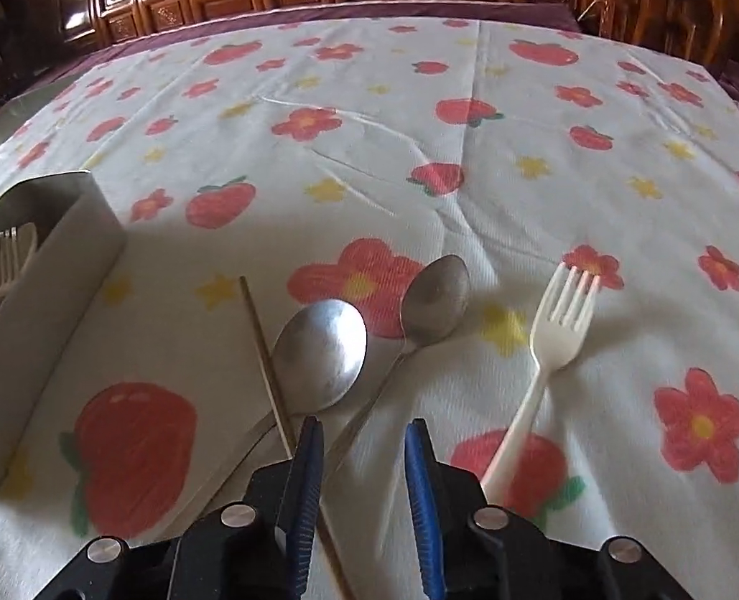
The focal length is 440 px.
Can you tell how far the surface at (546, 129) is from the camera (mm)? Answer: 302
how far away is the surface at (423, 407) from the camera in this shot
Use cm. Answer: 17.7
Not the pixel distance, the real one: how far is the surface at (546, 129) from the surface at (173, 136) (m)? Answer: 0.318
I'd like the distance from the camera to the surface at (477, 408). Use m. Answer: 0.174
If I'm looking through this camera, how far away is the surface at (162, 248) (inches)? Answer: 10.2
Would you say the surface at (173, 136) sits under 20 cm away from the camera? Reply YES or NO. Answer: NO
